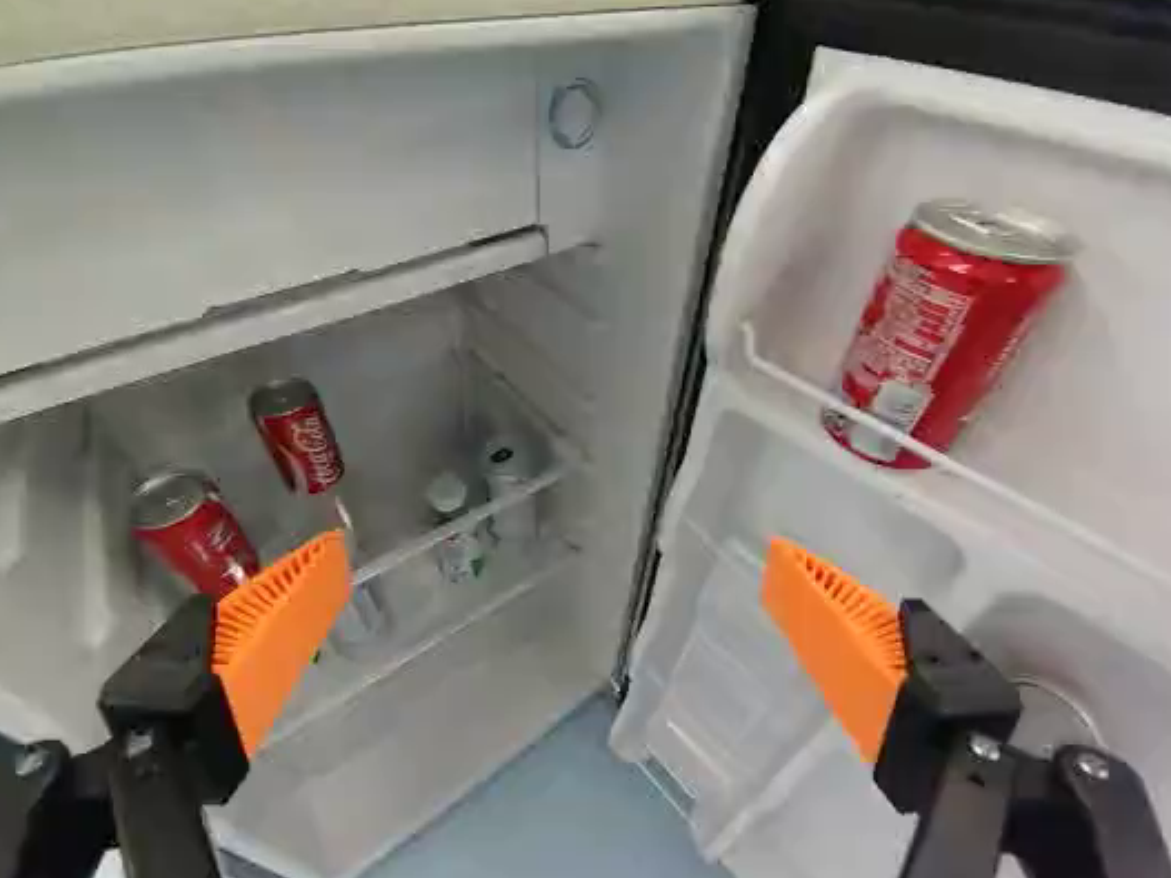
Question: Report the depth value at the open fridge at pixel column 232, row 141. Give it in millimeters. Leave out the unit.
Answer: 229

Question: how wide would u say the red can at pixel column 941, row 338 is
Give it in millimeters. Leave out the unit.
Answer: 54

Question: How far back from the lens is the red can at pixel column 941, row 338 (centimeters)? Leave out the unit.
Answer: 19.6

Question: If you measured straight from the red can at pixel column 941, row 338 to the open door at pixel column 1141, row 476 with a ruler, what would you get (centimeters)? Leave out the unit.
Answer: 9.8

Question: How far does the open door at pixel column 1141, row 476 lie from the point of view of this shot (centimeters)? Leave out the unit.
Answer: 20.0

